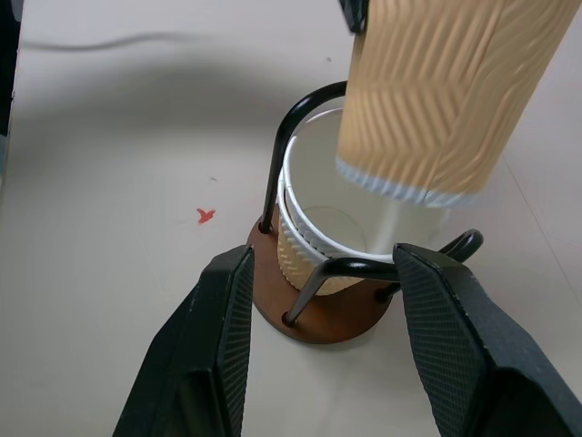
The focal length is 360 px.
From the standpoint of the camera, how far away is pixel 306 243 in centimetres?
15.5

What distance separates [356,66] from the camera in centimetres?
11.8

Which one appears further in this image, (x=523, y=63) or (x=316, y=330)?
(x=316, y=330)

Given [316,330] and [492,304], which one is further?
[316,330]

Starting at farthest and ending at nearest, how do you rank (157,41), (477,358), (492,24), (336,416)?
1. (157,41)
2. (336,416)
3. (492,24)
4. (477,358)

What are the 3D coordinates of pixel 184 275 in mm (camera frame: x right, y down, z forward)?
(-67, 37, 235)

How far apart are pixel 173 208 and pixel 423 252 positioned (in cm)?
19.1

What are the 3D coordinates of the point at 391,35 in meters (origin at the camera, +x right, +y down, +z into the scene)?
(0.030, -0.053, 0.102)

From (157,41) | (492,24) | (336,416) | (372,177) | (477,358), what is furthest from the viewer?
(157,41)

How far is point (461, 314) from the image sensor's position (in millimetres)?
67

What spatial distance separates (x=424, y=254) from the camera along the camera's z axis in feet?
0.323

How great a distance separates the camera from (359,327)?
0.749 feet

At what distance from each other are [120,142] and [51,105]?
63mm

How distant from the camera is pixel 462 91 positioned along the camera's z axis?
0.098 metres

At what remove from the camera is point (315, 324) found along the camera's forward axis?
0.225 metres

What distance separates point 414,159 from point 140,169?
207 millimetres

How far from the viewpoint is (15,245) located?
0.739 feet

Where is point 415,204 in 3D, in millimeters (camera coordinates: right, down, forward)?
(44, -5, 121)

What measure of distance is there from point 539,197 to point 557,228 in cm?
3.0

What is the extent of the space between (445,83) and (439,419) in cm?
8.4

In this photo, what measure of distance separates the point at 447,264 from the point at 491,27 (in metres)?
0.060

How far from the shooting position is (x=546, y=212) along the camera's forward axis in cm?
30.1
